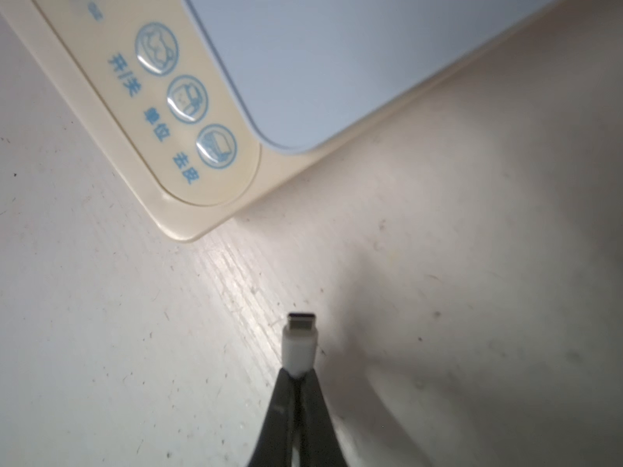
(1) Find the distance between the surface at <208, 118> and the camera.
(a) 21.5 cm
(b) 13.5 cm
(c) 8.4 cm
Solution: c
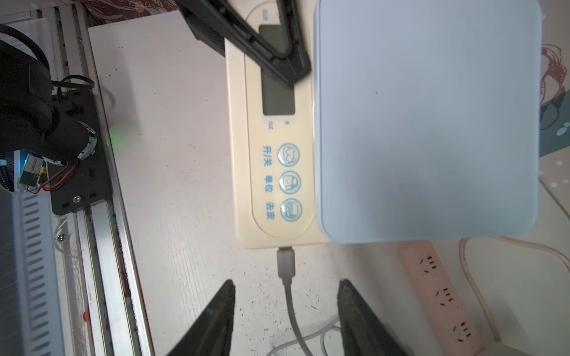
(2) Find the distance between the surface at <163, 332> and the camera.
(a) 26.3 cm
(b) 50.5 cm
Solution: a
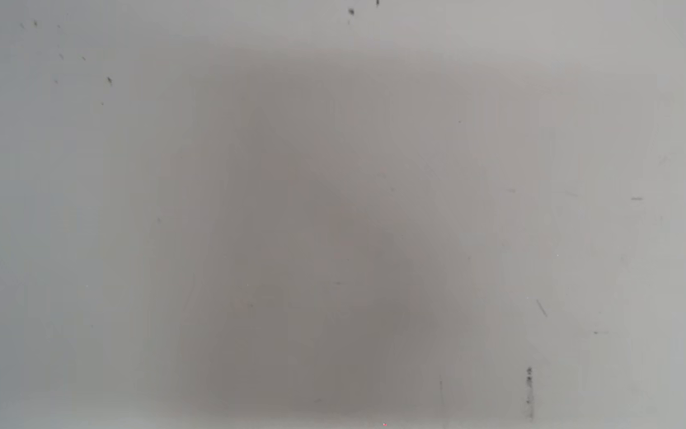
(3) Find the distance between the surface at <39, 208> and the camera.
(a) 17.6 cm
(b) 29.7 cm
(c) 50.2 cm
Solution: a
